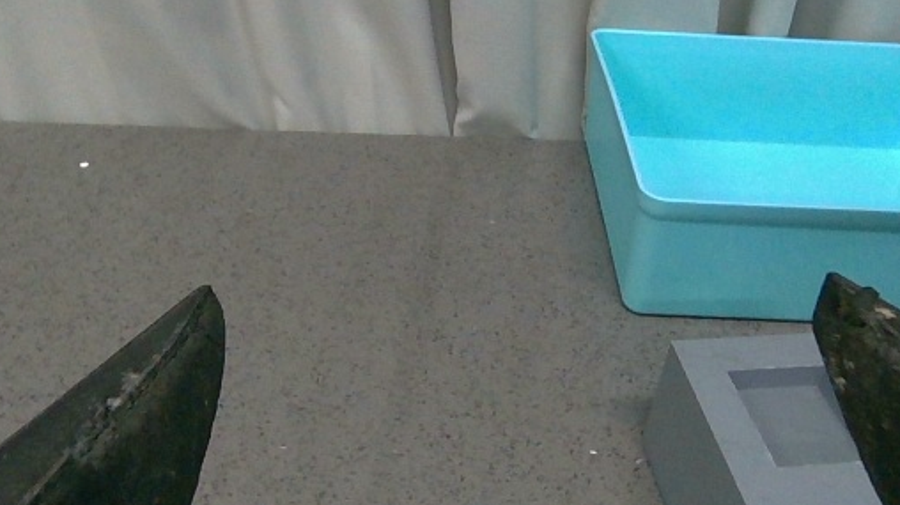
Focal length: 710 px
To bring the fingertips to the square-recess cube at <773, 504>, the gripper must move 12 cm right, 18 cm down and 9 cm forward.
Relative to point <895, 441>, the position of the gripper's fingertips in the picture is higher.
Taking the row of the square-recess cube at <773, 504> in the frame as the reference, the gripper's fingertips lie above it.
